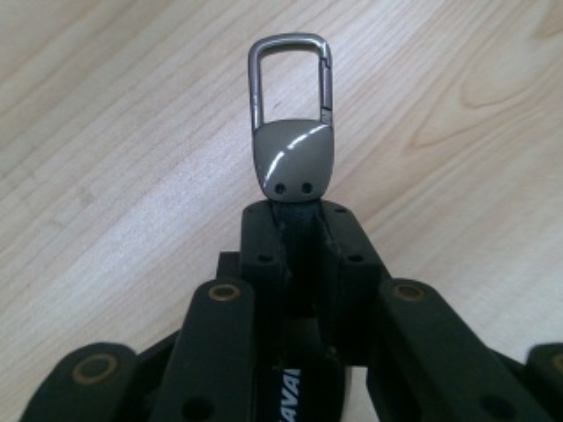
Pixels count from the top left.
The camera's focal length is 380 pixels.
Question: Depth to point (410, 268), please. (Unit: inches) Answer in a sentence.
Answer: From where the picture was taken, point (410, 268) is about 6.2 in away.

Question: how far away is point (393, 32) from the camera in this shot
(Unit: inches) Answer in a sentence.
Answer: From the lens, point (393, 32) is about 6.3 in away.

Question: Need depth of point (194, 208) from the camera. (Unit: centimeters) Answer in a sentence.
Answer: Looking through the camera, point (194, 208) is about 15.3 cm away.

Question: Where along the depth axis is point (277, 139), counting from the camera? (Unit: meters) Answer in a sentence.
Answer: The estimated depth of point (277, 139) from the camera is 0.095 m.

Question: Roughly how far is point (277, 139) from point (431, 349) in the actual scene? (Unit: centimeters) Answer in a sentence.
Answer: As the crow flies, point (277, 139) to point (431, 349) is 5.8 cm.

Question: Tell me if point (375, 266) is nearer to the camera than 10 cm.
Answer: Yep.

